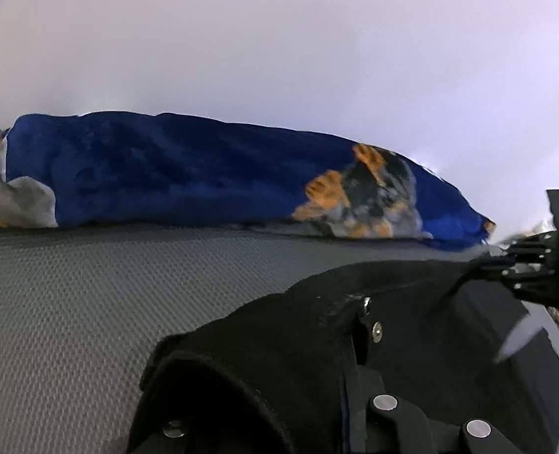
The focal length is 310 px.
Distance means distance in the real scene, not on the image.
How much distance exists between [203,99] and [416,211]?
0.33 metres

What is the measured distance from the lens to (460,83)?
0.41m

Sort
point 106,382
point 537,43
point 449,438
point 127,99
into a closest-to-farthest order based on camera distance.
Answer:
point 449,438 → point 106,382 → point 127,99 → point 537,43

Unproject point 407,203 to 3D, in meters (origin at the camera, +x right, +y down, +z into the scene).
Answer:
(0.182, -0.037, 0.411)

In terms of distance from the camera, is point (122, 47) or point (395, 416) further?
point (122, 47)

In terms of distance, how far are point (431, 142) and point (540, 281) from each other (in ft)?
1.05

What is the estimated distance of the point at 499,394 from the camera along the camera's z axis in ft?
0.98

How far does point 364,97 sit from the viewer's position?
39.0cm

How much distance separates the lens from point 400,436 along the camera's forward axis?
5.4cm

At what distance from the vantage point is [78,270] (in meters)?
0.22

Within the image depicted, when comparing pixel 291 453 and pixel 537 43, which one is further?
pixel 537 43

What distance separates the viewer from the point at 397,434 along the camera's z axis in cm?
5.6

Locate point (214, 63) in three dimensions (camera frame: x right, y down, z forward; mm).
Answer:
(-77, -182, 298)

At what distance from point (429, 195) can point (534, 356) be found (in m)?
0.39

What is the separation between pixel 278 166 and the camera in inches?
11.88

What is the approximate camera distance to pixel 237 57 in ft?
1.00

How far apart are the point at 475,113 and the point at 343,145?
32.8cm

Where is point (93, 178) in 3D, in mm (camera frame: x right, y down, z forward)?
(-156, -44, 219)

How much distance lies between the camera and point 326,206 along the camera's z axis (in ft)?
1.14

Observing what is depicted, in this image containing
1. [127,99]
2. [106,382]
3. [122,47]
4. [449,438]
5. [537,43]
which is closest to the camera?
[449,438]

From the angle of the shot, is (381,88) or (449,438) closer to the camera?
(449,438)

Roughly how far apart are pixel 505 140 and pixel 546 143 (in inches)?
9.80

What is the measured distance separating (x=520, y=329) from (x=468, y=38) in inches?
21.81
